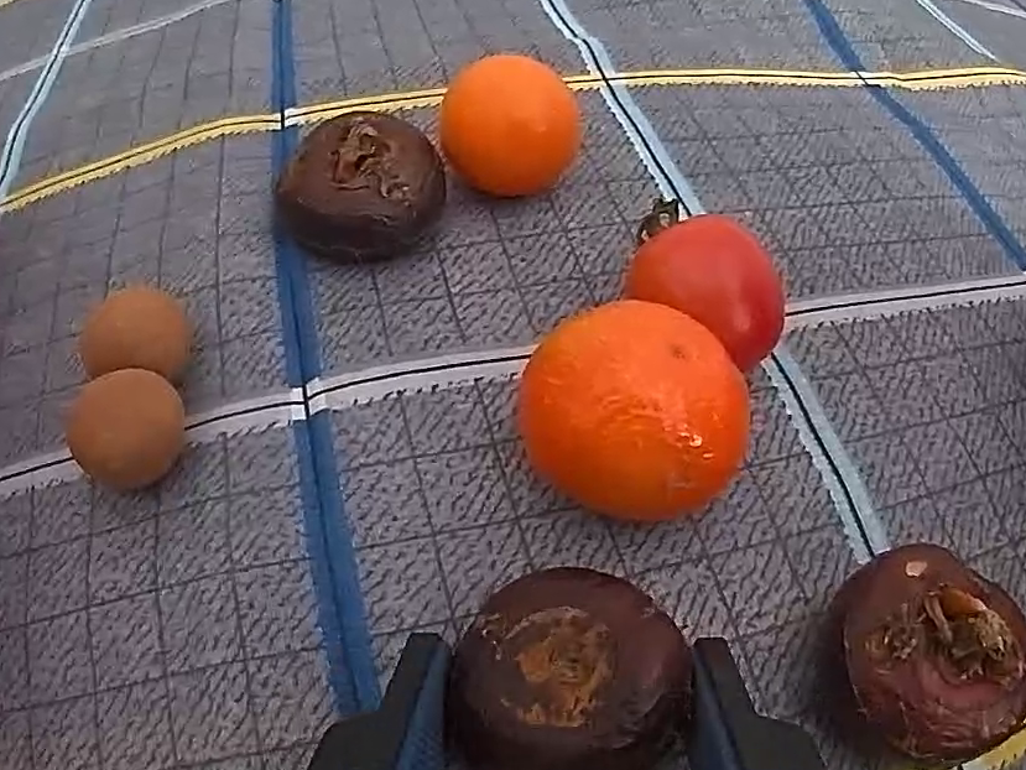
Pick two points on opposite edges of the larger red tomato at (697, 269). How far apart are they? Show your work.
Real size ≈ 3.4 cm
Endpoints: (645, 237), (784, 323)
Apparent size = √((784 − 645)² + (323 − 237)²) = 163 px
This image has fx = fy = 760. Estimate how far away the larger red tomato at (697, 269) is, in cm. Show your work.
Distance from the camera = focal length × real size ÷ apparent size = 760 × 3.4 ÷ 163 = 15.9 cm
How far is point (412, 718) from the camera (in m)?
0.093
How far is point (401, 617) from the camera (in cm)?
13.1
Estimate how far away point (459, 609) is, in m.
0.133
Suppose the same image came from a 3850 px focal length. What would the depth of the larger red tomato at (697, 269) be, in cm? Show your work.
Distance from the camera = focal length × real size ÷ apparent size = 3850 × 3.4 ÷ 163 = 80.3 cm
